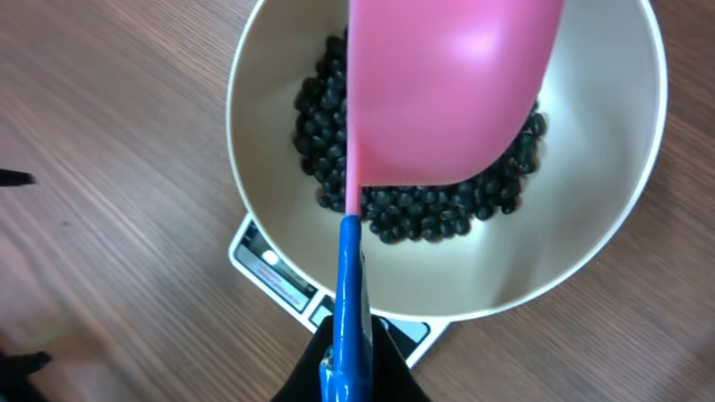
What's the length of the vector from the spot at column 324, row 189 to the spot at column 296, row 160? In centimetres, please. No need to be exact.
2 centimetres
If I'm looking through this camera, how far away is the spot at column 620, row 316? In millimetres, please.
217 millimetres
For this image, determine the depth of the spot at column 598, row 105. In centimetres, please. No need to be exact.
15 centimetres
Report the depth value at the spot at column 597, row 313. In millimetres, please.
220 millimetres
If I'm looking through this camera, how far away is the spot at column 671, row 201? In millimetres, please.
206 millimetres
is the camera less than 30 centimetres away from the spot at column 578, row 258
yes
